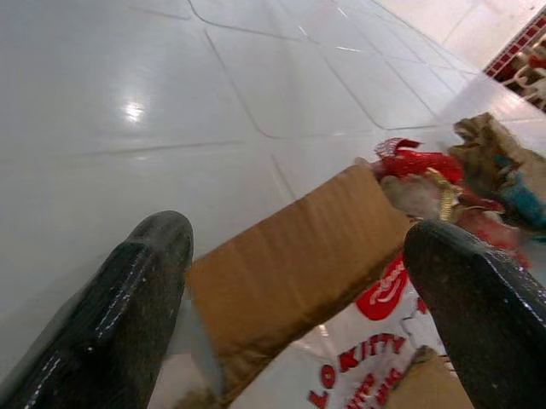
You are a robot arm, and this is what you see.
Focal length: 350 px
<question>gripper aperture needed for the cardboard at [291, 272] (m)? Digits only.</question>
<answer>0.037</answer>
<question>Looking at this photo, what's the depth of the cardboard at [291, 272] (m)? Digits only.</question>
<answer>0.107</answer>
